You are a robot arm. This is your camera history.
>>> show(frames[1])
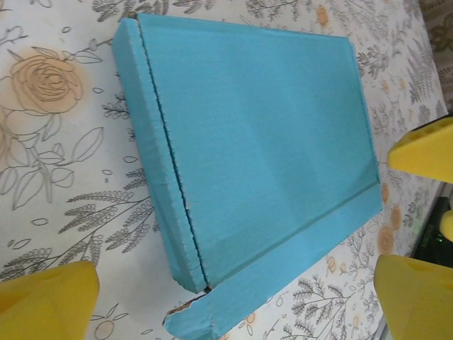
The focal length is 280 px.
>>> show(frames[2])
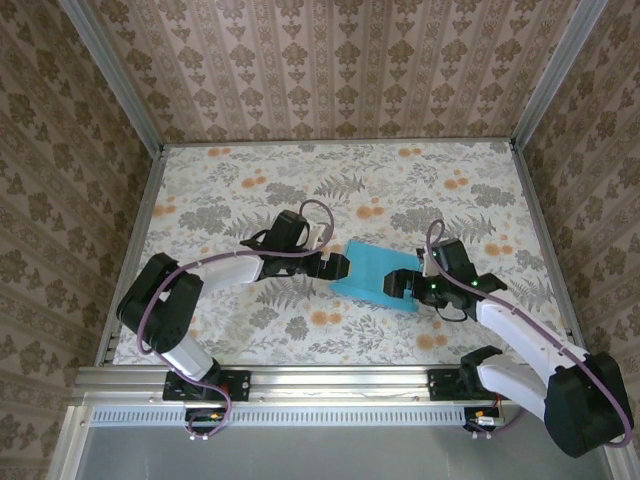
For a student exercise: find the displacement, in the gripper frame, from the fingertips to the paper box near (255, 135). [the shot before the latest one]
It needs 13 mm to the right, 21 mm up and 82 mm forward.

